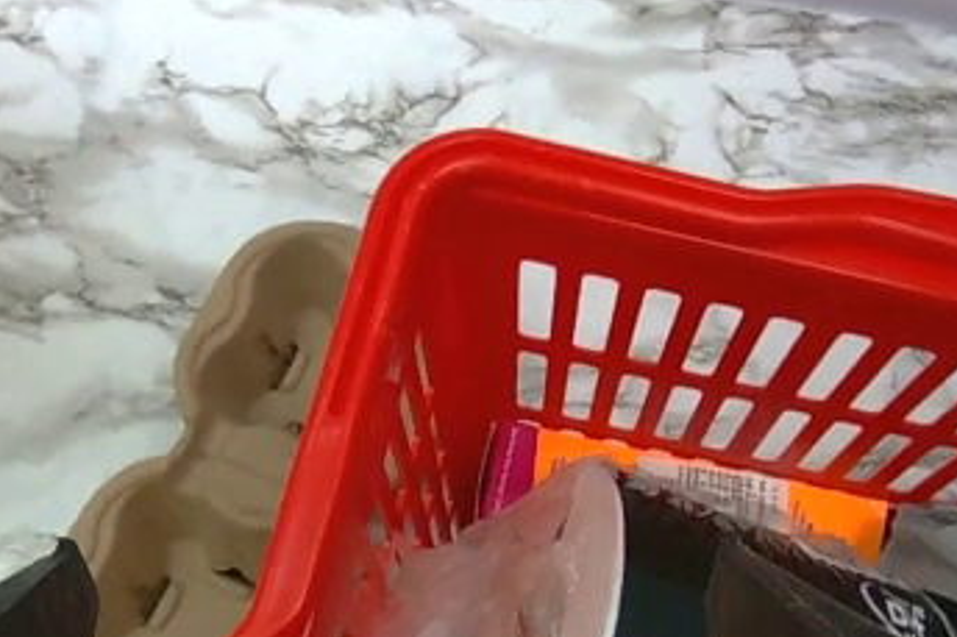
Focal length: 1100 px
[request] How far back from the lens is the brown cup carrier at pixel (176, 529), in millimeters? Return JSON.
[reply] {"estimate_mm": 429}
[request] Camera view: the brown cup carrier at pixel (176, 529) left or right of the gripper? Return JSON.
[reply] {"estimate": "left"}
